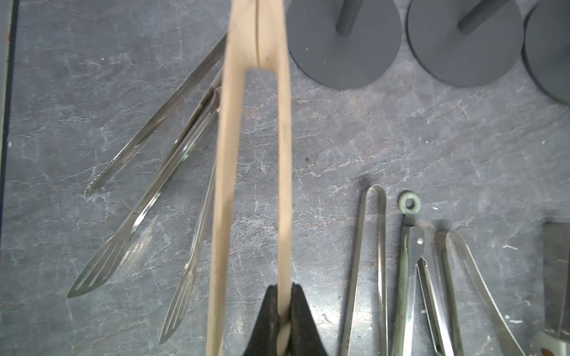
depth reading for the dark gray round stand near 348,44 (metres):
0.237
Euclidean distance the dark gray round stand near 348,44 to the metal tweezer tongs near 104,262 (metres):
0.364
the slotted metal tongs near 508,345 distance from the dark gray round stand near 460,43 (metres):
0.325
